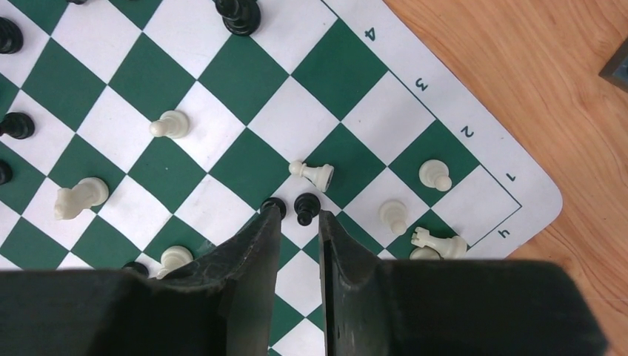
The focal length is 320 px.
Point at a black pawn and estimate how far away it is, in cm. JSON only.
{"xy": [306, 203], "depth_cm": 18.6}
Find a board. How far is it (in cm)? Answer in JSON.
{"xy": [326, 90], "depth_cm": 17.2}
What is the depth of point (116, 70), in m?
0.175
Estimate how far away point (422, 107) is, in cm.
17.1
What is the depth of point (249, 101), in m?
0.175
